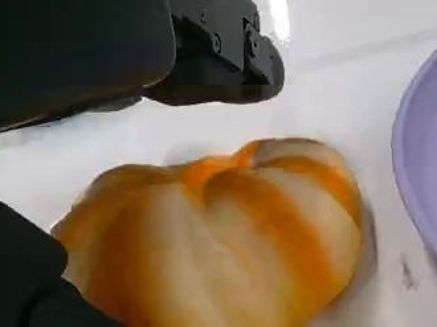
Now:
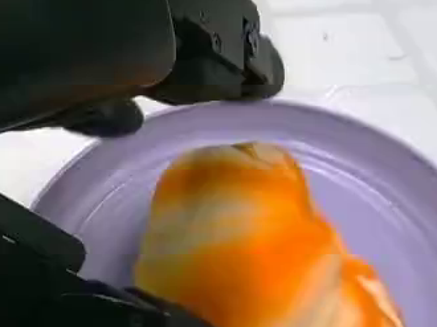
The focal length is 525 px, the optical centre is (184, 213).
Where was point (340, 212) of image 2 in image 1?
out of view
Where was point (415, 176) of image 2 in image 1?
out of view
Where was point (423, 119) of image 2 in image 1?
out of view
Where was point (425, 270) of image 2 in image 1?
out of view
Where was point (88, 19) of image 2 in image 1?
on the gripper
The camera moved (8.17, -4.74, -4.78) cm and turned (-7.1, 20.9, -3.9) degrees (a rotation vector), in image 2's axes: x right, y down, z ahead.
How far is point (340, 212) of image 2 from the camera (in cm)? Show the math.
Same point in image 1: out of view, so can't triangulate
Depth ≈ 24.2 cm
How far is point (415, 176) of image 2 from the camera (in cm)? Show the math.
Same point in image 1: out of view, so can't triangulate
Depth ≈ 23.2 cm
